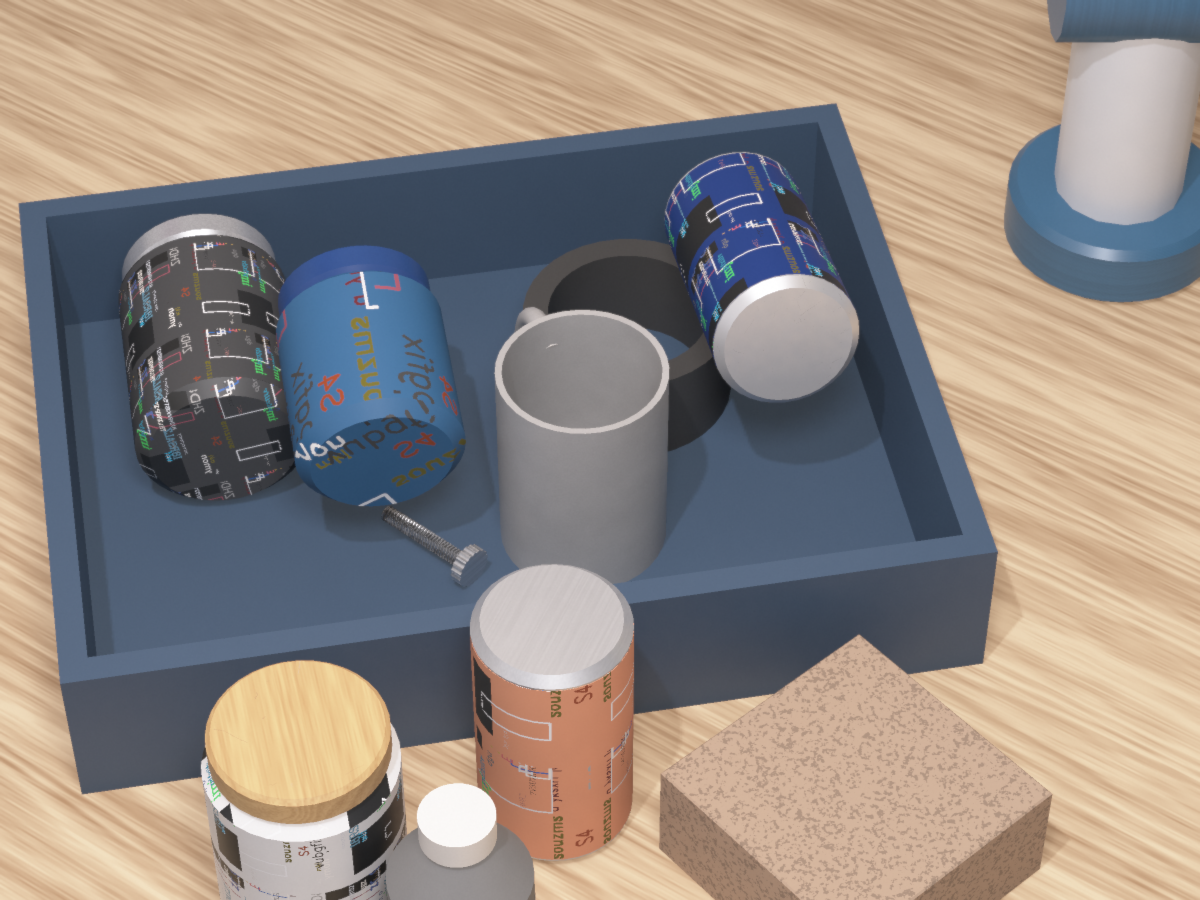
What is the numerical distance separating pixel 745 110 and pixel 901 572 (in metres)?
0.395

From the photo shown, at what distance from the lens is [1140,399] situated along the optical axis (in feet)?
5.028

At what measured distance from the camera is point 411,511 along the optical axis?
58.24 inches

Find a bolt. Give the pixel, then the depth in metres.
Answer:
(460, 559), 1.435 metres

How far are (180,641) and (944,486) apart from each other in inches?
13.65

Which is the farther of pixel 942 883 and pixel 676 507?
pixel 676 507

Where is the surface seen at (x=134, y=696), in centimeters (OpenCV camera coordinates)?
(-19.4, 10.3, 133.0)

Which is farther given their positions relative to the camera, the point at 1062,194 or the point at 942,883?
the point at 1062,194

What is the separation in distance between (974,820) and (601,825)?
15.7 centimetres

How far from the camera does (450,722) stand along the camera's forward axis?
4.531ft

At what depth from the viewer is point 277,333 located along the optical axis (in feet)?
4.706

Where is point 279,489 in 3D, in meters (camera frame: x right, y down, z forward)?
(-0.150, 0.018, 1.489)

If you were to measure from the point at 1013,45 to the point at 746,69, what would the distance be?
0.146 meters

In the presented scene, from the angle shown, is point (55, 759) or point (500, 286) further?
point (500, 286)

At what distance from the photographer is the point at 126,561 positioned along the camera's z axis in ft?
4.785

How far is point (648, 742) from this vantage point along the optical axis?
139.0 centimetres

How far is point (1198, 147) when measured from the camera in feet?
5.285

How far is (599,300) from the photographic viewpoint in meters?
1.546
